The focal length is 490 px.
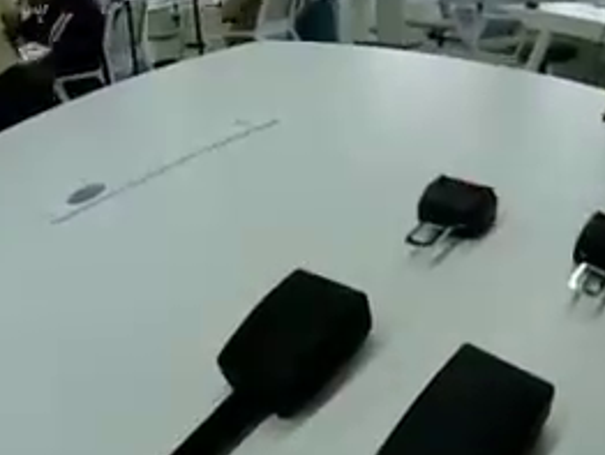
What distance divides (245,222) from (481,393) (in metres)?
0.245

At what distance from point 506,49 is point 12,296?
277.2cm

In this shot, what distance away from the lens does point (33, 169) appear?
0.580 meters

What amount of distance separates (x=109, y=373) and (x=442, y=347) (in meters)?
0.193

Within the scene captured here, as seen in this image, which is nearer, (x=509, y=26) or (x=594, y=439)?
(x=594, y=439)

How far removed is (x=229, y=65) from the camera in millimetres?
903

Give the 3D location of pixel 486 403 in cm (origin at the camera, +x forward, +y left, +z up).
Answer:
(18.4, -7.5, -7.3)

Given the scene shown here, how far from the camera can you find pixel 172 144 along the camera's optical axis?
567 millimetres

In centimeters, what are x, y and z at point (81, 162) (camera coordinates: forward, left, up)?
(56.6, 27.7, 8.3)

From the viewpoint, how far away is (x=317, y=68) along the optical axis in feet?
2.623

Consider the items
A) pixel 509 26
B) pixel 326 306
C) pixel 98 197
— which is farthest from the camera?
pixel 509 26

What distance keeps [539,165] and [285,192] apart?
240 mm

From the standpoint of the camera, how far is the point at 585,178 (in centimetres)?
39.4

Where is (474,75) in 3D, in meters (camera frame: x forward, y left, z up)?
(0.704, -0.261, 0.242)

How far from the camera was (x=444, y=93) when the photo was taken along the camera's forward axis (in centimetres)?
62.7

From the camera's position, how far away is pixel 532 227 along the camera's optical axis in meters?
0.339

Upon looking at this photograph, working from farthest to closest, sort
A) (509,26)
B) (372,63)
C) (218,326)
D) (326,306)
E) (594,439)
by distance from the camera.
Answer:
(509,26)
(372,63)
(218,326)
(326,306)
(594,439)

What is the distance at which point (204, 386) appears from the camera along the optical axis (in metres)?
0.250

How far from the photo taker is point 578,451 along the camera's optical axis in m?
0.182

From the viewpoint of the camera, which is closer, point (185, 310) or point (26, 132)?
point (185, 310)

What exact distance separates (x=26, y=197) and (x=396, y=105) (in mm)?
465

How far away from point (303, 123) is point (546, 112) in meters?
0.304
